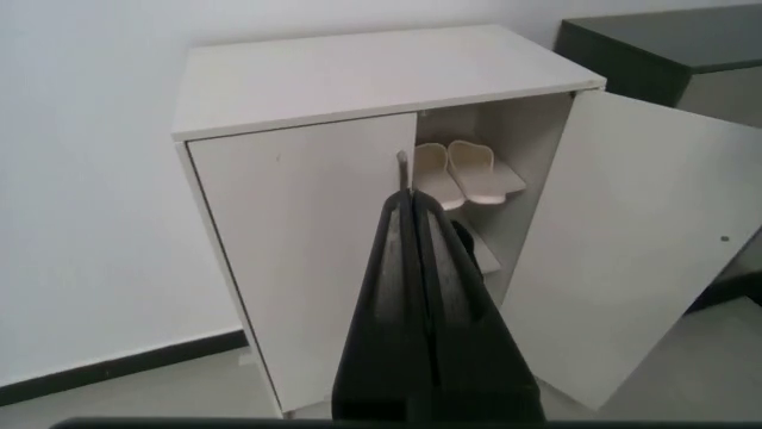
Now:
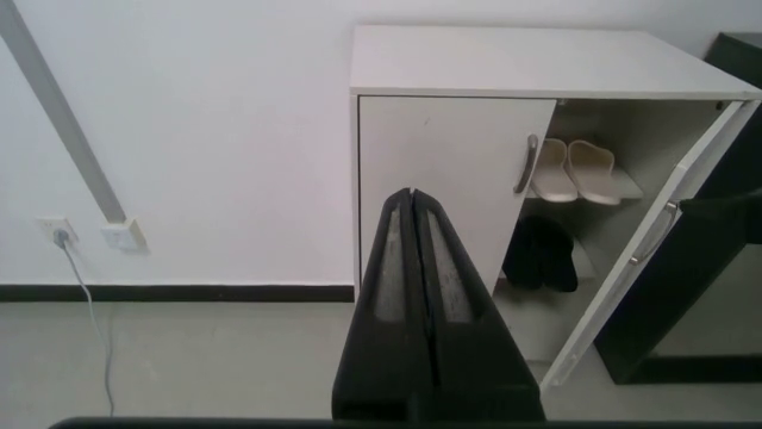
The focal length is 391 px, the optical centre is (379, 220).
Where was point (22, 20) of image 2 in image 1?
out of view
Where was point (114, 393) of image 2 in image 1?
out of view
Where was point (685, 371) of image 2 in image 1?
hidden
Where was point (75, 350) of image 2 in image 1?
out of view
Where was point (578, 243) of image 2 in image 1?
[479, 240]
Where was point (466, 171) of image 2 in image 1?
[337, 201]
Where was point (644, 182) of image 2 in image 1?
[525, 172]
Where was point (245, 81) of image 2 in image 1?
[68, 128]
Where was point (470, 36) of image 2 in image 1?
[323, 48]
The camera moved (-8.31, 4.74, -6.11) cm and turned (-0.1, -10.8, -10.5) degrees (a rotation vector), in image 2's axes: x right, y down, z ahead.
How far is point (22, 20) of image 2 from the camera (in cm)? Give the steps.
Match in image 1: out of view, so can't triangulate
Estimated depth ~ 72.2 cm
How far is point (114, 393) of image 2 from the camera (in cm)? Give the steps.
Match in image 1: out of view, so can't triangulate
Estimated depth ~ 104.7 cm
